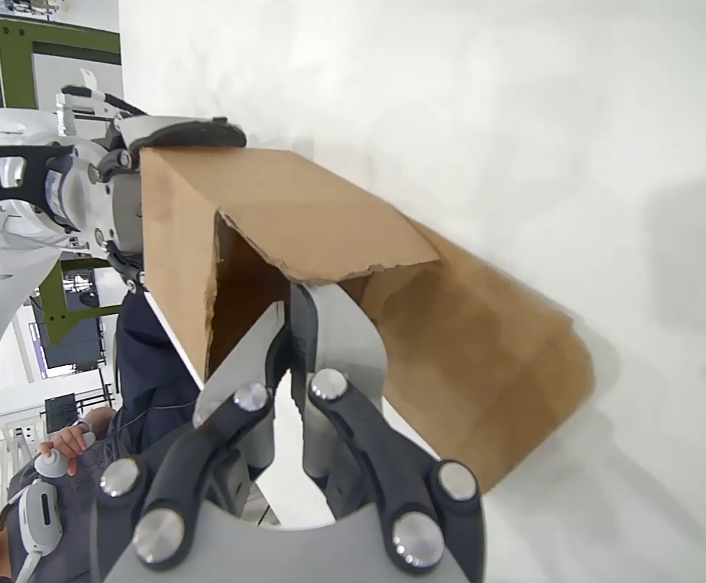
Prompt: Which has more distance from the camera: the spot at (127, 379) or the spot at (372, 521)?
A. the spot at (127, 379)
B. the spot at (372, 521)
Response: A

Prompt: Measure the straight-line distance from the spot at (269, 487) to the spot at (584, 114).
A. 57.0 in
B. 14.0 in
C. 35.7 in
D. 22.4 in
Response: B

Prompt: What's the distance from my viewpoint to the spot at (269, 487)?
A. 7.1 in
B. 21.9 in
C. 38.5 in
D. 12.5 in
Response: D

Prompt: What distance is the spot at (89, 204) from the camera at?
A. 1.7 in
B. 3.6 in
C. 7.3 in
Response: C

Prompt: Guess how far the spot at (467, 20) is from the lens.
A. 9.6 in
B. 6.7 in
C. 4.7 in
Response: C

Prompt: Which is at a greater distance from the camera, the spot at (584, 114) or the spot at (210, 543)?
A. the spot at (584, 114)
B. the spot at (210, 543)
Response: A

